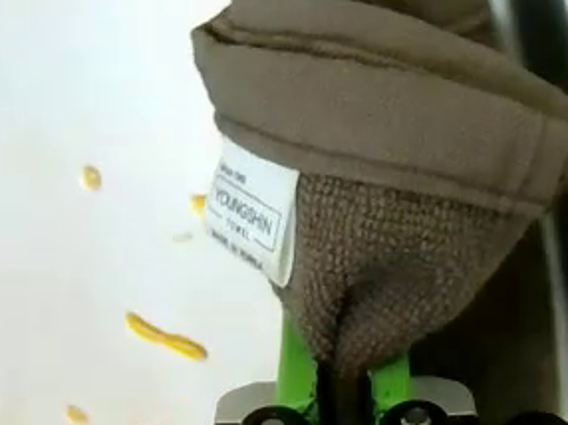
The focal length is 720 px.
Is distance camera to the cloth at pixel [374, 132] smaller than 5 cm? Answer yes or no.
no
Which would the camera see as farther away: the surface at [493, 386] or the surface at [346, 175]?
surface at [493, 386]
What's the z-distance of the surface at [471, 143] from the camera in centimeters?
11.1
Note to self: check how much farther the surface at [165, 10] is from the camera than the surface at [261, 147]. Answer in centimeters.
7.9
